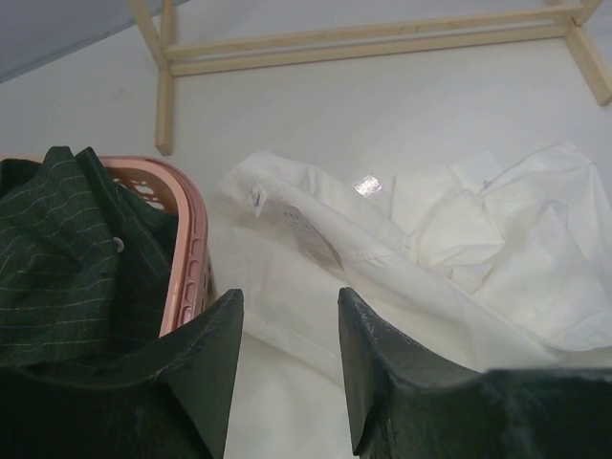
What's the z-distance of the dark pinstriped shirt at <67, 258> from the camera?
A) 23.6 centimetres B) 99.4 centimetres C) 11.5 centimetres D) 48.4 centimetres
A
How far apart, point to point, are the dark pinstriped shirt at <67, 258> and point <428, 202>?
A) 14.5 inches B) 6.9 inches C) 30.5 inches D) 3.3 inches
A
